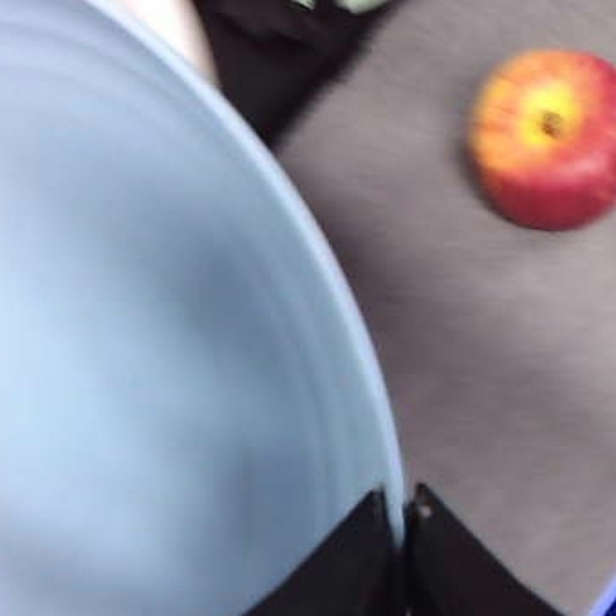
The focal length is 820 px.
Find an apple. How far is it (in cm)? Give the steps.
Pixel: (557, 120)
Opposite edges: (556, 51), (556, 228)
Size in the image = 228 - 51 = 177 px
True size ≈ 7.2 cm
Distance from the camera = focal length * true size / size in the image = 820 * 7.2 / 177 = 33.4 cm
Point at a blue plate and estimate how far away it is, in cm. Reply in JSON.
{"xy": [100, 398], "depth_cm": 17.6}
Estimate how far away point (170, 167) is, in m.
0.146
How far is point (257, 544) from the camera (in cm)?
16.4
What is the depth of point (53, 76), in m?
0.148
